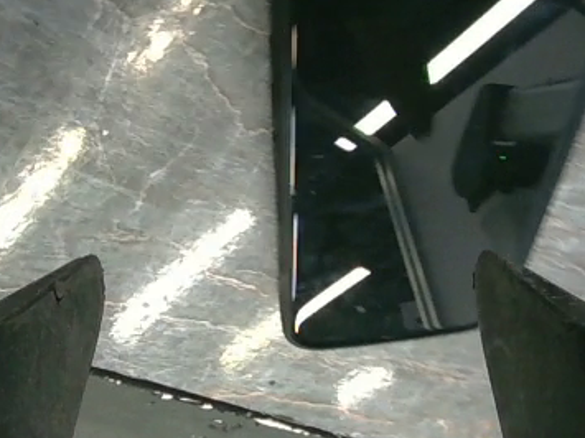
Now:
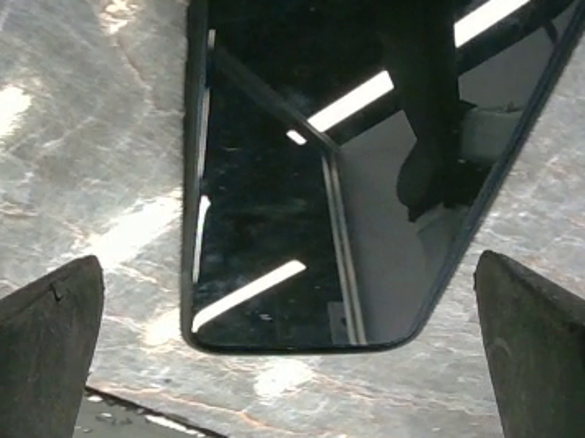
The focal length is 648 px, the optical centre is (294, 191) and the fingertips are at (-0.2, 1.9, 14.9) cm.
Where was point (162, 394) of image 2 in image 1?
[267, 396]
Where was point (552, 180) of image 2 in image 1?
out of view
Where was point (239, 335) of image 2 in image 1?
[338, 329]
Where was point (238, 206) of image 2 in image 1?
[327, 207]
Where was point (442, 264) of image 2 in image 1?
[514, 244]
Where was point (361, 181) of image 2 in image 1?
[420, 177]
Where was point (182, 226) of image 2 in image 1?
[277, 233]
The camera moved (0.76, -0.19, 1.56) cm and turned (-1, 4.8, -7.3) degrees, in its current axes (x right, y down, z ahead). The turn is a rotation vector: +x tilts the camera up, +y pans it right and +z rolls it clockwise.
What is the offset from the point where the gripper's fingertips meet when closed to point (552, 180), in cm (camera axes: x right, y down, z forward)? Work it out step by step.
Same point in image 1: out of view, so can't triangulate
Depth ≈ 17.5 cm
Right of the camera = (x − centre x) × depth ÷ focal length = (552 − 294) × 17.5 ÷ 648 = 7.0 cm
Down from the camera = (y − centre y) × depth ÷ focal length = (180 − 191) × 17.5 ÷ 648 = -0.3 cm
Offset = (right, down, depth) − fingertips = (7.0, -0.3, 17.5) − (-0.2, 1.9, 14.9) = (7.2, -2.2, 2.6) cm
If I closed now, would that point be between the fingertips? no
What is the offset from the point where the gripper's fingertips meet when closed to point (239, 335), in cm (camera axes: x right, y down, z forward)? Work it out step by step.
Same point in image 1: (338, 329)
Lens distortion: small
With the camera's turn undone = (338, 329) rotated by (1, -4.8, 7.3) degrees = (267, 318)
Parallax in x = 267 − 239 = 28 px
Pixels from centre = 267 − 294 = -27 px
Depth = (focal length × move right − pixels from centre × move ahead) ÷ parallax = (648 × 0.76 − (-27) × 1.56) ÷ 28 = (492.48 − (-42.12)) ÷ 28 = 534.6 ÷ 28 = 19.1 cm
Right of the camera = (x − centre x) × depth ÷ focal length = (239 − 294) × 19.1 ÷ 648 = -1.6 cm
Down from the camera = (y − centre y) × depth ÷ focal length = (335 − 191) × 19.1 ÷ 648 = 4.2 cm
Offset = (right, down, depth) − fingertips = (-1.6, 4.2, 19.1) − (-0.2, 1.9, 14.9) = (-1.4, 2.3, 4.2) cm
If I closed now, would that point be between the fingertips? no
